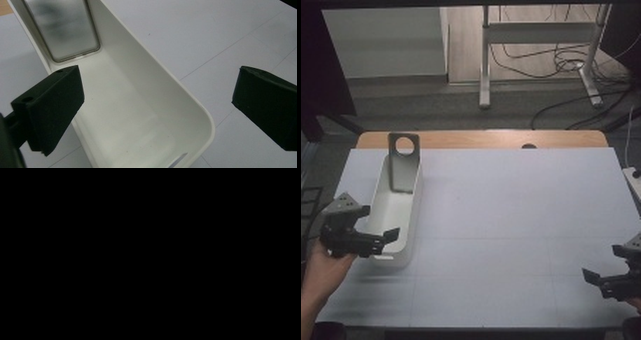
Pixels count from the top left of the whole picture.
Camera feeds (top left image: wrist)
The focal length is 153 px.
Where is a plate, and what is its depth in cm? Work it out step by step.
Location: (63, 31)
Endpoints: (39, 32), (90, 16)
Apparent span = √((90 - 39)² + (32 - 16)²) = 53 px
Actual span ≈ 7.6 cm
Distance from the camera = focal length × actual span / apparent span = 153 × 7.6 / 53 = 21.9 cm
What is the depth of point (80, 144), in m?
0.190
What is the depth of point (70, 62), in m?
0.250
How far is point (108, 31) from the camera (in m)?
0.221
